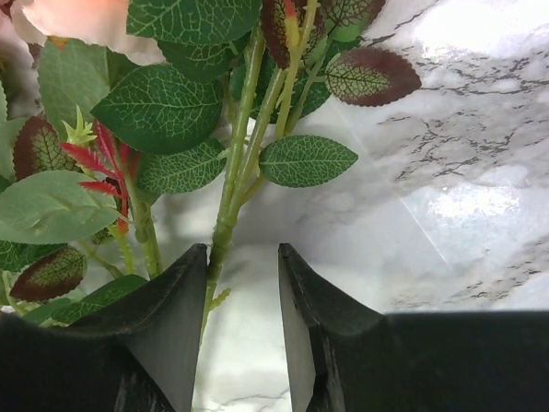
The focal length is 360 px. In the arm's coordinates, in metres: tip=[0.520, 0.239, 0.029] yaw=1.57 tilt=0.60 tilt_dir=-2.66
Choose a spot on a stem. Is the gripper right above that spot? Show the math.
Stem: pixel (91, 253)
Going straight down, the gripper lands at: (248, 244)
Gap right in the picture ≈ -0.056 m
Gap up in the picture ≈ 0.002 m
Picture right, in the arm's axes = (cos(yaw), sin(yaw)) = (cos(1.57), sin(1.57)) = (0.001, 1.000)
Picture up, in the arm's axes = (-sin(yaw), cos(yaw)) = (-1.000, 0.001)
Move = gap right * picture right + gap up * picture up = -0.056 * (0.001, 1.000) + 0.002 * (-1.000, 0.001) = (-0.002, -0.056) m
New position = tip + move = (0.520, 0.239) + (-0.002, -0.056) = (0.518, 0.183) m
Distance to move = sqrt((-0.002)^2 + (-0.056)^2) = 0.056 m
Lined up (within 0.02 m)? 0.056 >= 0.02, so no
